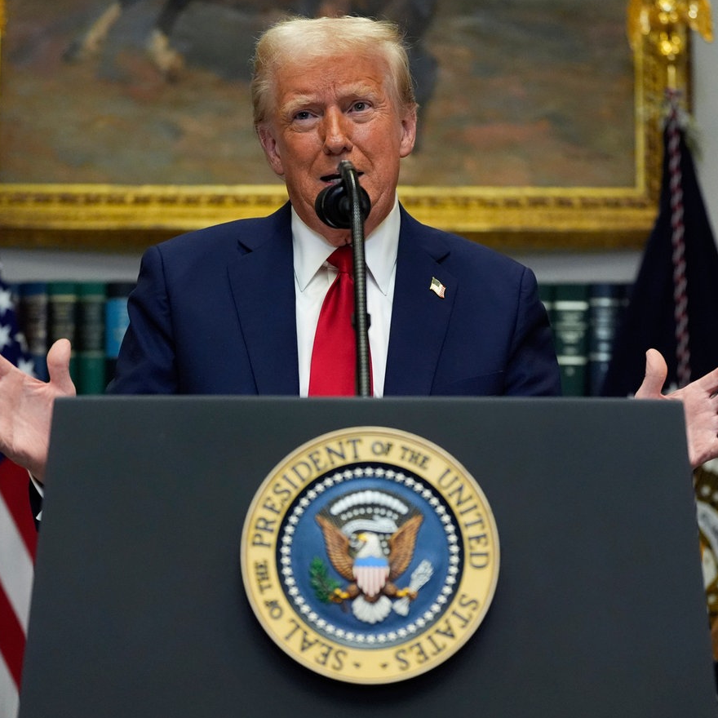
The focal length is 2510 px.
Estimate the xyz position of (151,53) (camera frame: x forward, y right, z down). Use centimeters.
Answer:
(855, -71, -104)

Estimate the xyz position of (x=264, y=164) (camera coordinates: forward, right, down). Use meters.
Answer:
(8.49, -0.32, -0.66)

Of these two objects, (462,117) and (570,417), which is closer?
(570,417)

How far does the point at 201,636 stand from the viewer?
2.63 meters

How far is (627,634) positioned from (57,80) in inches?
241

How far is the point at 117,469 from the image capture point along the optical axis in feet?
9.00

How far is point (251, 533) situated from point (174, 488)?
140mm

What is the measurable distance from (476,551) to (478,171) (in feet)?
19.6

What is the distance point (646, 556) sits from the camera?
271 cm

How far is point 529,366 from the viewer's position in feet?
14.7

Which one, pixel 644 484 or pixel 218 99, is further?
pixel 218 99

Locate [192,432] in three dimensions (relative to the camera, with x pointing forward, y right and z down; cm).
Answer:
(276, -18, 8)

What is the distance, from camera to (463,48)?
8.69 meters

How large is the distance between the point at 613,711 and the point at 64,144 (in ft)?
19.9

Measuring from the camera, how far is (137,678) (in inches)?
103

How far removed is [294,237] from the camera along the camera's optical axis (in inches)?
189

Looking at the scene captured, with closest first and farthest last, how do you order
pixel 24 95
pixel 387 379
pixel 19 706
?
pixel 19 706, pixel 387 379, pixel 24 95

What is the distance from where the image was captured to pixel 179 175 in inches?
332

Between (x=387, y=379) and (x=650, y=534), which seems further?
(x=387, y=379)

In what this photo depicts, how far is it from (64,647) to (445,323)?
6.15 ft

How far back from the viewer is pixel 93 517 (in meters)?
2.71

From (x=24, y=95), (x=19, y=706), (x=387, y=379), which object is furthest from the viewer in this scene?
(x=24, y=95)

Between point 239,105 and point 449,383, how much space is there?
4464 mm
